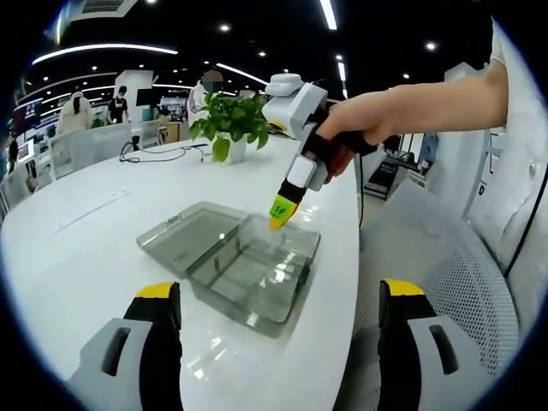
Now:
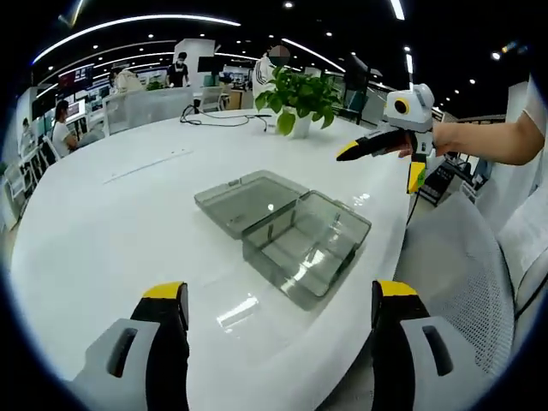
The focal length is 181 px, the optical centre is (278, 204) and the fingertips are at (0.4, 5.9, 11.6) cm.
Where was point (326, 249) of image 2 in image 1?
[279, 271]
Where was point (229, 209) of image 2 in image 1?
[171, 248]
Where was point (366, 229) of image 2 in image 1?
[315, 241]
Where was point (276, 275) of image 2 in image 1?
[231, 309]
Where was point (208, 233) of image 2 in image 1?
[156, 276]
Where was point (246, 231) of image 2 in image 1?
[190, 269]
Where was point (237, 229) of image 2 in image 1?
[181, 268]
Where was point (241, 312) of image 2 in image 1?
[208, 354]
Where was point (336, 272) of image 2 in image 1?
[295, 293]
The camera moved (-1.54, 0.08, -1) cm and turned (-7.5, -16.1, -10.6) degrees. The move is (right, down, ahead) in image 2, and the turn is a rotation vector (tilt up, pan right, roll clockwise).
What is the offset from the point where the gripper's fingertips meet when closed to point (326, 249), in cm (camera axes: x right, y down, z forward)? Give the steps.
In image 1: (279, 271)
Lens distortion: small
Corrected for the turn = (279, 271) rotated by (7.5, 16.1, 10.6) degrees = (320, 251)
Parallax in x = 320 - 326 = -6 px, too small to triangulate
Depth by eye ≈ 25.8 cm
Right of the camera ≈ 7.2 cm
Down from the camera ≈ 6.7 cm
From the fingertips = (right, down, depth) - fingertips = (7.2, 6.7, 25.8) - (0.4, 5.9, 11.6) = (6.8, 0.8, 14.2) cm
Between the fingers? no
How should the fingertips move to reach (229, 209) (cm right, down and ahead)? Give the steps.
In image 1: (171, 248)
Lens distortion: too large to triangulate
Depth by eye ≈ 26.1 cm
Right of the camera ≈ -7.3 cm
Down from the camera ≈ 0.7 cm
From the fingertips = (right, down, depth) - fingertips = (-7.3, 0.7, 26.1) - (0.4, 5.9, 11.6) = (-7.7, -5.2, 14.5) cm
Between the fingers? no
